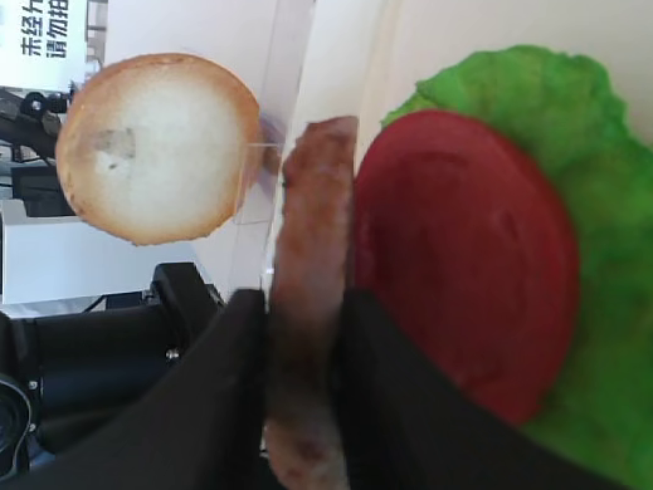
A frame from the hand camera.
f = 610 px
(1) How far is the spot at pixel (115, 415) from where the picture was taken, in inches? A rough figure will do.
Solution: about 17 inches
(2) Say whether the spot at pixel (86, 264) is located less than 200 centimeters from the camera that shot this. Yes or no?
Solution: yes
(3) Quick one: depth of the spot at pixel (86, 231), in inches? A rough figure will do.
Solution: about 36 inches
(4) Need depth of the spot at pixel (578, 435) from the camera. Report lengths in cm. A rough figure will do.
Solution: about 14 centimeters
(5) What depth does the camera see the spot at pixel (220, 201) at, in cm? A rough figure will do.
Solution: about 30 centimeters
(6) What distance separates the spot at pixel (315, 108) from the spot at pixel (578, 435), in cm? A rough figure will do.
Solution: about 15 centimeters
